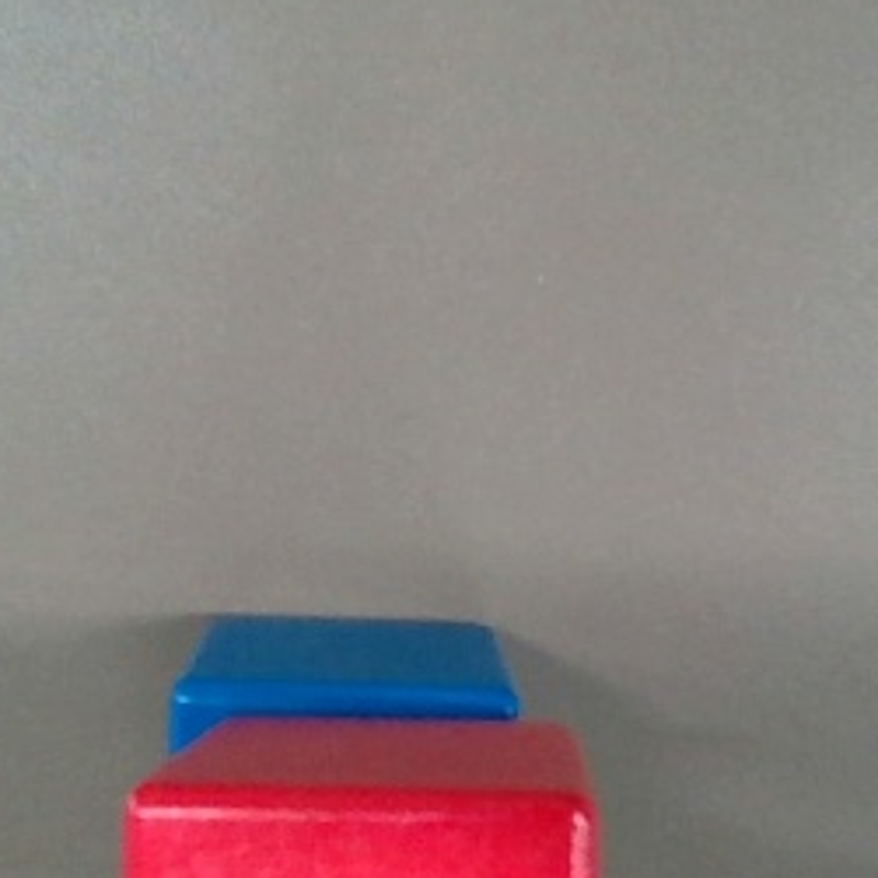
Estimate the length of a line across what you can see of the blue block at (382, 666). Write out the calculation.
Physical size ≈ 5.1 cm
Edges: (178, 686), (498, 655)
Size in the image = √((498 - 178)² + (686 - 655)²) = 321 px
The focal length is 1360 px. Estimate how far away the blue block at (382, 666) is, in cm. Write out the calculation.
Depth = focal length · physical size / size in the image = 1360 · 5.1 / 321 = 21.6 cm
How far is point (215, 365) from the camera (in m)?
0.230
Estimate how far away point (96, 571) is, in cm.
23.3
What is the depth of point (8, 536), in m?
0.231
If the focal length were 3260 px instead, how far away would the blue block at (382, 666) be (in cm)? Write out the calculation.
Depth = focal length · physical size / size in the image = 3260 · 5.1 / 321 = 51.8 cm
